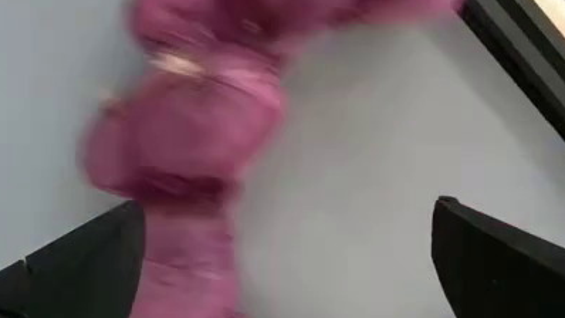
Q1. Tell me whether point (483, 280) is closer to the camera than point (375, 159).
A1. Yes.

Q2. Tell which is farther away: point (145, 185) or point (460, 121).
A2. That would be point (460, 121).

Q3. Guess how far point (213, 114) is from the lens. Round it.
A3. That's 14 cm.

